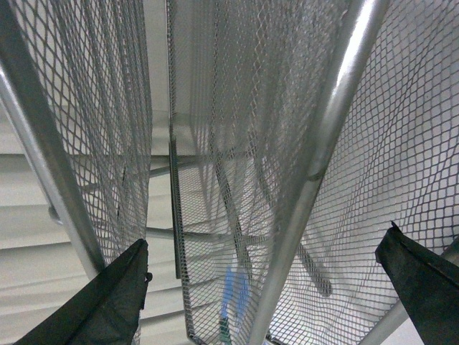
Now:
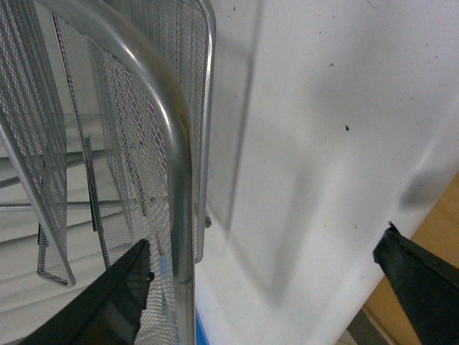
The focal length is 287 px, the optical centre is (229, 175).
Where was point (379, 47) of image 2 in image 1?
out of view
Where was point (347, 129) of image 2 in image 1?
out of view
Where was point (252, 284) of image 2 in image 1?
out of view
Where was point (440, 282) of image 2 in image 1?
on the gripper
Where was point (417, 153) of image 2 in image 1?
out of view
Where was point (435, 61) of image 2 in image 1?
out of view
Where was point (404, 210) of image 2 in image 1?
out of view
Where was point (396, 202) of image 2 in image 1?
out of view
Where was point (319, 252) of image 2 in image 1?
out of view
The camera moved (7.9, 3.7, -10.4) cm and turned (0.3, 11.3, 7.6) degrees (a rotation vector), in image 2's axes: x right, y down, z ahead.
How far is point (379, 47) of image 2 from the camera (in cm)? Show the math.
Same point in image 1: out of view, so can't triangulate
Depth ≈ 11.4 cm
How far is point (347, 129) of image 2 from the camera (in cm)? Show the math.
Same point in image 1: out of view, so can't triangulate
Depth ≈ 13.7 cm
